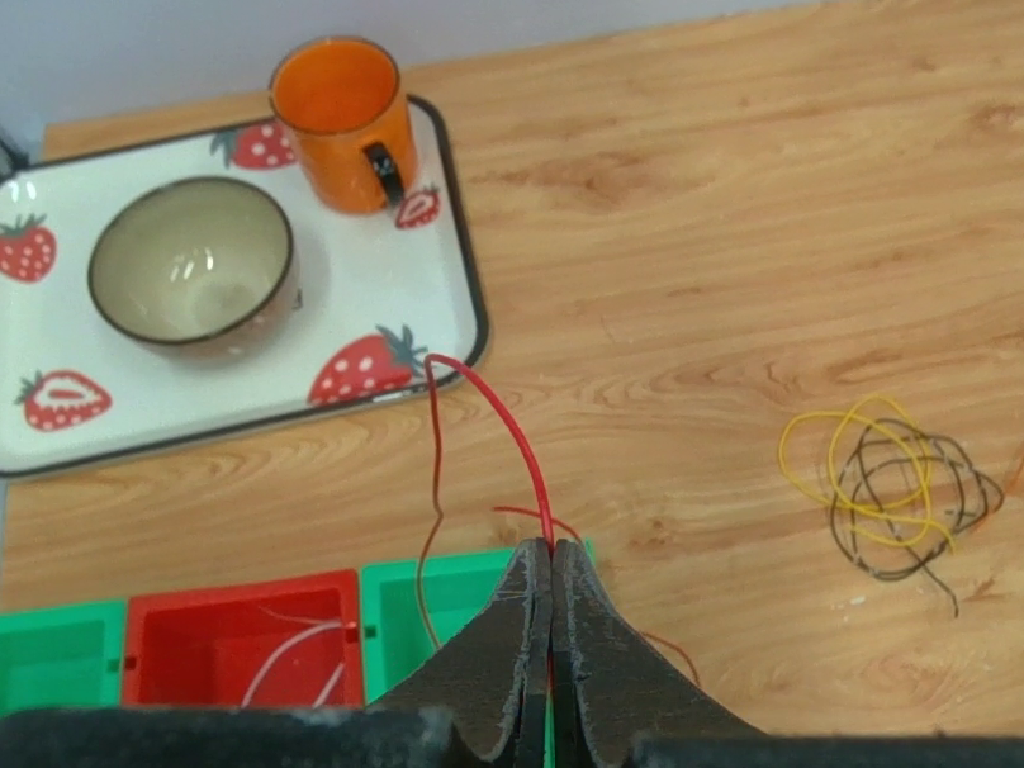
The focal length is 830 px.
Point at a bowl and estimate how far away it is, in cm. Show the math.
Position in the image: (190, 261)
Opposite edges: (97, 307), (284, 214)
Size in pixels = sqrt((284 - 97)^2 + (307 - 214)^2) = 209 px
True size ≈ 12.9 cm
Distance from the camera = focal length * true size / size in pixels = 830 * 12.9 / 209 = 51.2 cm
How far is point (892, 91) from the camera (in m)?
0.633
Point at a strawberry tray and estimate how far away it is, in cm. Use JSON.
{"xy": [0, 408], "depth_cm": 54.9}
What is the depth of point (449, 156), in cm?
61.4
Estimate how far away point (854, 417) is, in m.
0.528
